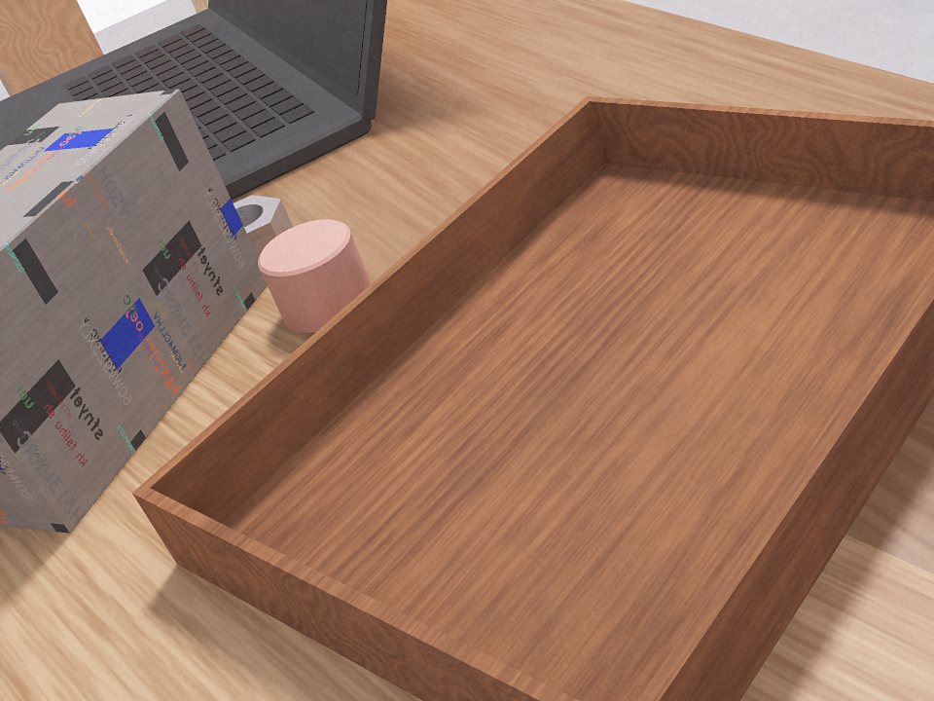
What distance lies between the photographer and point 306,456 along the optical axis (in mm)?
418

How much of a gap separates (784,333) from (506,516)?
12.0 centimetres

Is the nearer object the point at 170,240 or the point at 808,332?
the point at 808,332

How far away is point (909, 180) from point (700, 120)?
0.09 metres

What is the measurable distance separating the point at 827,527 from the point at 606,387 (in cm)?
10.8

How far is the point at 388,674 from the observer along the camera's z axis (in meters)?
0.32

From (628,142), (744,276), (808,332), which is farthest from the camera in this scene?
(628,142)

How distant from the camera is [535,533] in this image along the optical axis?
0.35 metres

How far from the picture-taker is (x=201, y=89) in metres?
0.75

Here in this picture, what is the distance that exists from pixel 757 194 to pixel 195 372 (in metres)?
0.25

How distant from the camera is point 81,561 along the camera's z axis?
41.2 cm

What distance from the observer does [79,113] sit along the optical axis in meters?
0.49

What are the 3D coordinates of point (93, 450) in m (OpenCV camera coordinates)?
(-0.144, 0.038, 0.436)

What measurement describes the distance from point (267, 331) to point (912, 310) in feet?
0.91

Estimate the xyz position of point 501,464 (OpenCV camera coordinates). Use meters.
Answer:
(0.012, 0.039, 0.383)

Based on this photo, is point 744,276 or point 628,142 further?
point 628,142

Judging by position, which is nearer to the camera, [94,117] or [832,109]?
[94,117]

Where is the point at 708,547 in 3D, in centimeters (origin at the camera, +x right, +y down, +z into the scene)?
(7.1, 5.7, 32.9)

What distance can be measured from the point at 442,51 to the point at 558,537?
44.2cm

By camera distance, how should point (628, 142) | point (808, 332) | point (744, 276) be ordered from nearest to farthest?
point (808, 332)
point (744, 276)
point (628, 142)

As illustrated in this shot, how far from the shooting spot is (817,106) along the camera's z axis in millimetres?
522

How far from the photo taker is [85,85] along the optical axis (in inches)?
32.51

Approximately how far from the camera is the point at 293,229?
50.1cm
